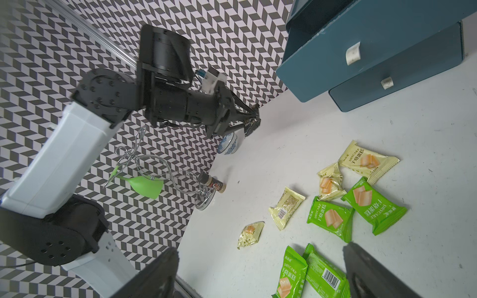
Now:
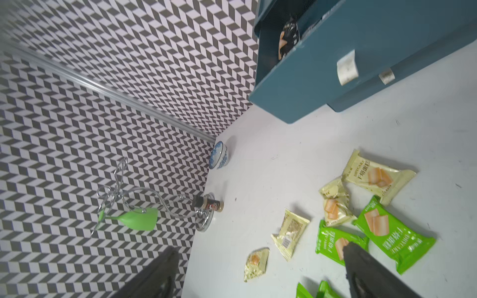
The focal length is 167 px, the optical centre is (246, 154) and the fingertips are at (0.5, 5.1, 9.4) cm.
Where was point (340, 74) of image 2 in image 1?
[347, 57]
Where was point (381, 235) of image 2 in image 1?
[364, 205]
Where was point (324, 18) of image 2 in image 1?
[342, 14]
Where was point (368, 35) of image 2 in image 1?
[371, 31]
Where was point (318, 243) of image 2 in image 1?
[310, 214]
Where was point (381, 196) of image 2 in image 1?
[368, 177]
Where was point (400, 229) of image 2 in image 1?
[380, 201]
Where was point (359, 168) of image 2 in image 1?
[354, 155]
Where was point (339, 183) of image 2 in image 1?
[335, 165]
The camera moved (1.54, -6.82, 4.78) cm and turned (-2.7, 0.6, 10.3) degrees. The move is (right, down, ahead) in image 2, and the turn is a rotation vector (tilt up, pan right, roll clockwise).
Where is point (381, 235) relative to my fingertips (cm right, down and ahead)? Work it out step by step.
Match in image 1: (364, 205)
Lens distortion: small
Without the rotation = (364, 205) rotated by (2.7, -0.6, -10.3) degrees = (367, 175)
Disparity in y = 175 - 235 = -60 px
Pixels from centre = 175 - 154 = 21 px
Depth = (focal length * move down - pixels from centre * move ahead) / disparity = (167 * (-6.82) - 21 * 4.78) / (-60) = (-1138.94 - 100.38) / (-60) = -1239.32 / (-60) = 20.7 cm
Right of the camera ≈ 16.7 cm
Down from the camera ≈ 9.4 cm
From the fingertips = (right, down, depth) - fingertips = (16.7, 9.4, 20.7) - (0.5, 5.1, 9.4) = (16.2, 4.3, 11.3) cm
Would closing now pinch that exact spot? no
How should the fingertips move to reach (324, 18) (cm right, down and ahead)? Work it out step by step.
Match in image 1: (342, 14)
Lens distortion: small, but non-square pixels can throw off triangulation
Depth ≈ 12.2 cm
Right of the camera ≈ 5.6 cm
Down from the camera ≈ -9.3 cm
From the fingertips = (right, down, depth) - fingertips = (5.6, -9.3, 12.2) - (0.5, 5.1, 9.4) = (5.1, -14.4, 2.8) cm
Would closing now pinch that exact spot? no
